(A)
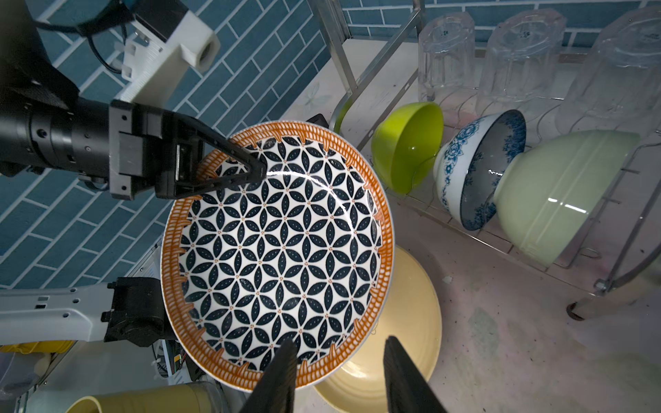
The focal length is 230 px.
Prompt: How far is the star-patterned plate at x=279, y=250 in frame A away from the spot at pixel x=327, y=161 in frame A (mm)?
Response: 93 millimeters

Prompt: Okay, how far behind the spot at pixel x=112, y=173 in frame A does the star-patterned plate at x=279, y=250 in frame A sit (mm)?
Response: 66 millimeters

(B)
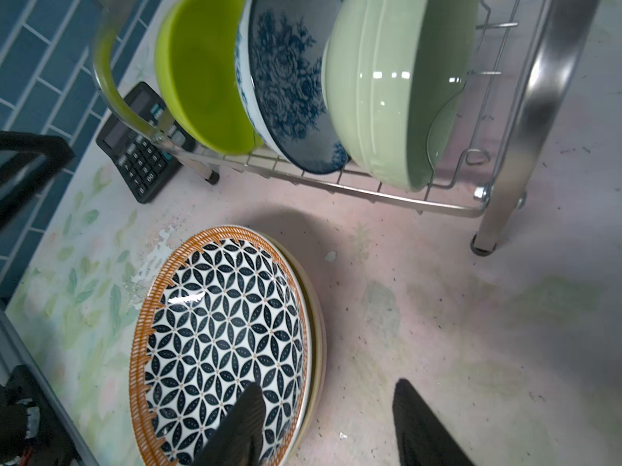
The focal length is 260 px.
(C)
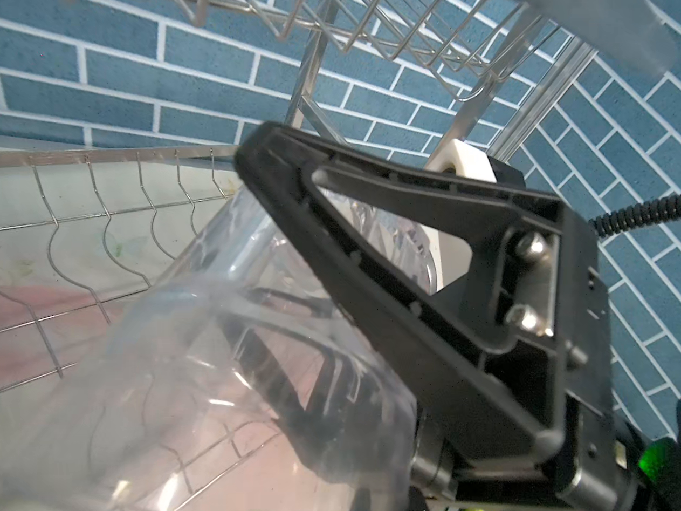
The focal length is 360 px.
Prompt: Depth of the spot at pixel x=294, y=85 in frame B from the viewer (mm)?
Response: 207 millimeters

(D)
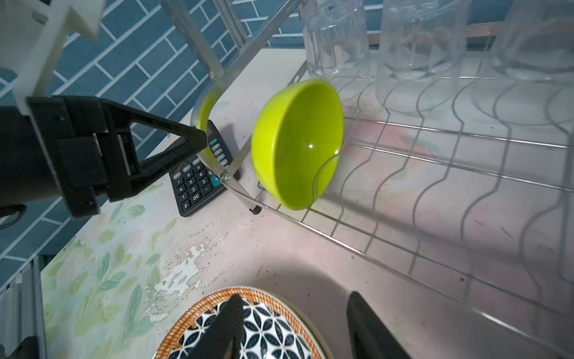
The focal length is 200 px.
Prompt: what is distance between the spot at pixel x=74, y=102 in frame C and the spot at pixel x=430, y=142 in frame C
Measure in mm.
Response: 471 millimeters

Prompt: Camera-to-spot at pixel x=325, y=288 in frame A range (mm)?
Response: 212 millimeters

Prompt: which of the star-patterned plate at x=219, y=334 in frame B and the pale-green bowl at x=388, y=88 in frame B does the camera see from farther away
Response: the star-patterned plate

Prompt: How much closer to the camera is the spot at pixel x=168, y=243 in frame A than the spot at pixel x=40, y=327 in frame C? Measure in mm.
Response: 85 millimeters

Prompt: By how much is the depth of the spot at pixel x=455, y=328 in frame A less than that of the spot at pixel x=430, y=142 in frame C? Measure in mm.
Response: 348 millimeters

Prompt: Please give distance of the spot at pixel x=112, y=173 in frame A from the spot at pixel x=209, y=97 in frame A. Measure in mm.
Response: 514 millimeters

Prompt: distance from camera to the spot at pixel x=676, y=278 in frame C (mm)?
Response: 468 millimeters

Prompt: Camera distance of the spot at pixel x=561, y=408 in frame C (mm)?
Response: 64 millimeters

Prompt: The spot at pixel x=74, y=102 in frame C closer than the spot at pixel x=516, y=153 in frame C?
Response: yes

